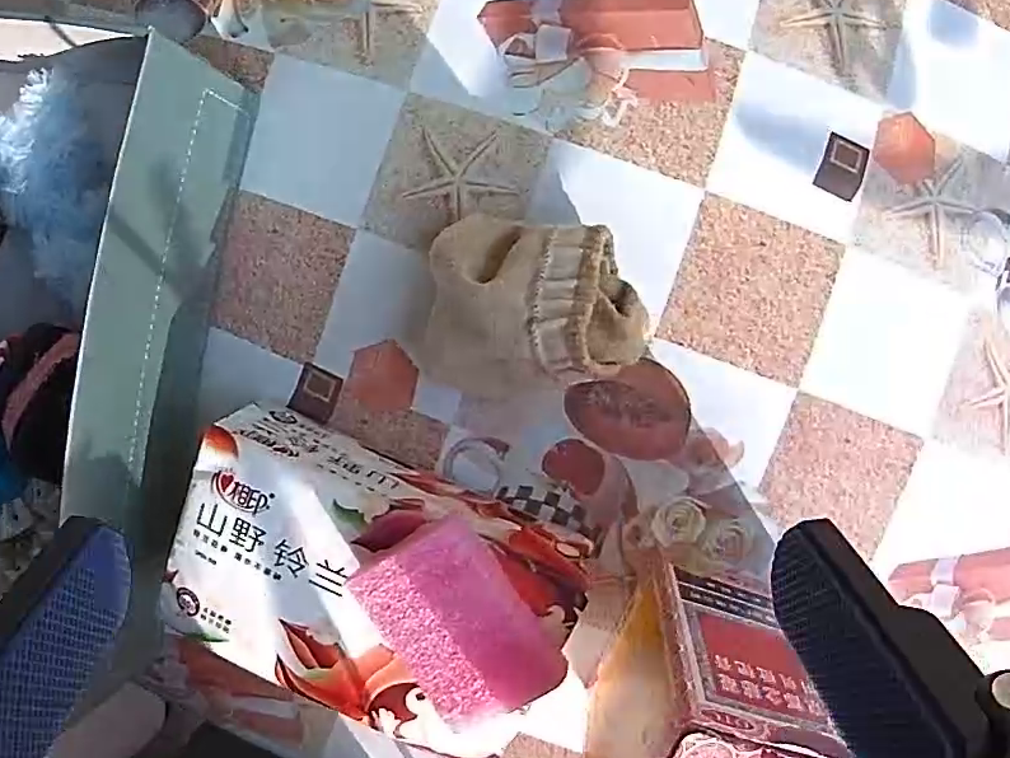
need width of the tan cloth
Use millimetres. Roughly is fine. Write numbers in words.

seventy-seven millimetres

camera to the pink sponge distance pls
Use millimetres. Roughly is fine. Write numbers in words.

two hundred forty millimetres

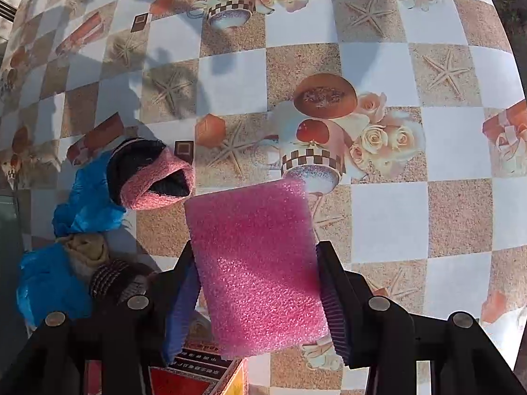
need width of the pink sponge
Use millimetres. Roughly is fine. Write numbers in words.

forty-six millimetres

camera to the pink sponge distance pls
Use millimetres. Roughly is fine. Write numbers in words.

one hundred nine millimetres

